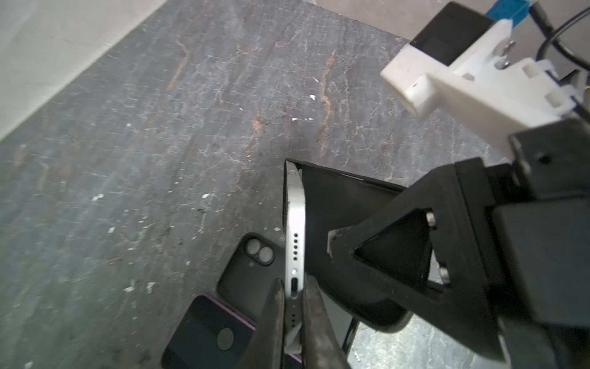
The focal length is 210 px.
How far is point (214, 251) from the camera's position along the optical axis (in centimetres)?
24.9

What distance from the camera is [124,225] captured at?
0.870ft

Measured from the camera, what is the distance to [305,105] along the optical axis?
31.9 cm

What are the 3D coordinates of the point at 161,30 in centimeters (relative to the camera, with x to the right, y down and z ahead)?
(-25.7, -26.0, 39.8)

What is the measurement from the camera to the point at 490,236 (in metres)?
0.075

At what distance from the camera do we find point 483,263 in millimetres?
75

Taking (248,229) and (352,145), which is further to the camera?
(352,145)

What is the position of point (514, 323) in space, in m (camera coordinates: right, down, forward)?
(0.060, 0.038, 0.057)

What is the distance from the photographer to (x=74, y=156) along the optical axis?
1.004ft

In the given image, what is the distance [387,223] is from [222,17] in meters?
0.470

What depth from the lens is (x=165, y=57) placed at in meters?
0.372

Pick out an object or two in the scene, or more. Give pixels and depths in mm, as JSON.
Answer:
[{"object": "purple-rimmed phone", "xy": [207, 335], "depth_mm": 215}, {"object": "empty black case", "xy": [245, 277], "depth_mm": 237}]

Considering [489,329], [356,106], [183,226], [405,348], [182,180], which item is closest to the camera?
[489,329]

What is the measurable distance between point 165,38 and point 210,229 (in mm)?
360

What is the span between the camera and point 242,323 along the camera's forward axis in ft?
0.705

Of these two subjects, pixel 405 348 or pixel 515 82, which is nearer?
pixel 515 82

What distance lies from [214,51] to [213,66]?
0.114 feet

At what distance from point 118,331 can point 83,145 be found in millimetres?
254
